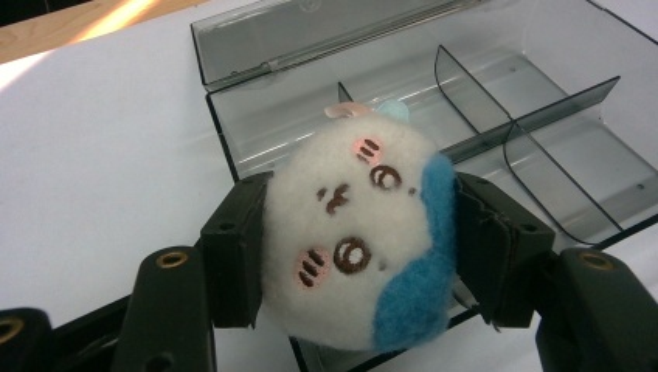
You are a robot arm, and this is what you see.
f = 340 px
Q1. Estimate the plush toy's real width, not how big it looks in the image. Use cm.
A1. 4.4

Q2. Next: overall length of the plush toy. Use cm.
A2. 6.5

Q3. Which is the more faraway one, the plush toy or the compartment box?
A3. compartment box

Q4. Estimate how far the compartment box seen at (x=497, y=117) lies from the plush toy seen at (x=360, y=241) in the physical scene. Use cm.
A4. 12.3

